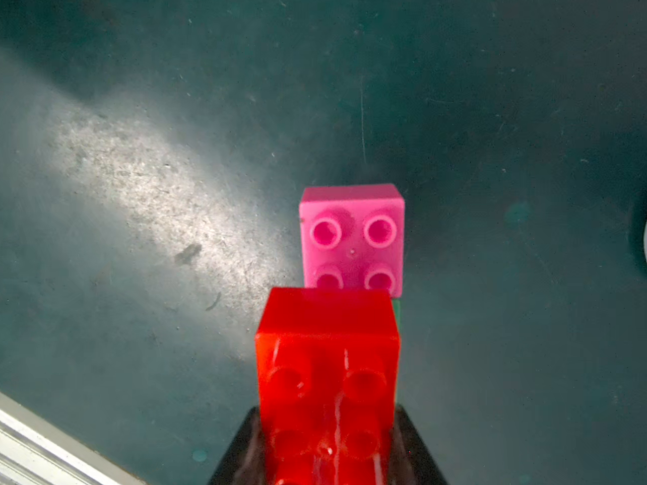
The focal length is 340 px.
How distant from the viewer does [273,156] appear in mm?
198

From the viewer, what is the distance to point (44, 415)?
10.21 inches

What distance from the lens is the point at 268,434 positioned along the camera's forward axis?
0.271ft

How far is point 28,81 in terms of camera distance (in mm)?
184

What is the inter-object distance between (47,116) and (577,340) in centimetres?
36.0

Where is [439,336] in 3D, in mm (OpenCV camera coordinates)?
(79, 59, 236)

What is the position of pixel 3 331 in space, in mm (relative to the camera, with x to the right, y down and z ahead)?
(-229, 59, 235)

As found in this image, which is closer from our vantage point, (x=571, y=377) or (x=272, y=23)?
(x=272, y=23)

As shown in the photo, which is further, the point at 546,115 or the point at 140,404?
the point at 140,404

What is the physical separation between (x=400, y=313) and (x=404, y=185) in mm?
80

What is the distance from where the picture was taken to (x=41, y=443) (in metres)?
0.27

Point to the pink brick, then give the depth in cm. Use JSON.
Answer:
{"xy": [351, 236], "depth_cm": 10.9}

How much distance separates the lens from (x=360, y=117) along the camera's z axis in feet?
0.63

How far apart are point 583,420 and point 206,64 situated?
0.34 m

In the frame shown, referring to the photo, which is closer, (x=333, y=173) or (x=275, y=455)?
(x=275, y=455)

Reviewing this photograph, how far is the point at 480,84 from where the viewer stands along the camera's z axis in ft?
0.61

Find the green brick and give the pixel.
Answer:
[396,311]

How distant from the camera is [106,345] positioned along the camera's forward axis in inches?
9.41

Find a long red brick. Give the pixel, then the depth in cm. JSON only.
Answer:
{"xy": [326, 336], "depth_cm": 7.6}

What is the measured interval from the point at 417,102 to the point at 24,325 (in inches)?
11.66
